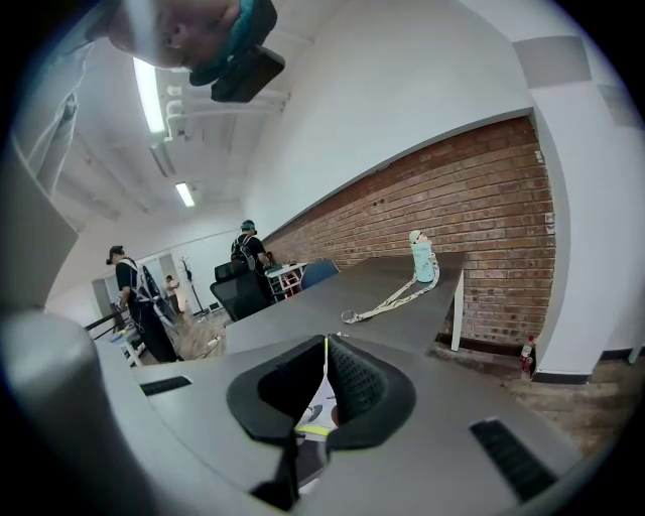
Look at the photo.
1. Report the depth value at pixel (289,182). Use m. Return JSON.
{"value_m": 2.028}
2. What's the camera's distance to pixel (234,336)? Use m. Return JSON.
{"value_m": 0.637}
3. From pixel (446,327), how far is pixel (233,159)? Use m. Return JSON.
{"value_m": 4.611}
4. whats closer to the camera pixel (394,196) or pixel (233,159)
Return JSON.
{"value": "pixel (394,196)"}
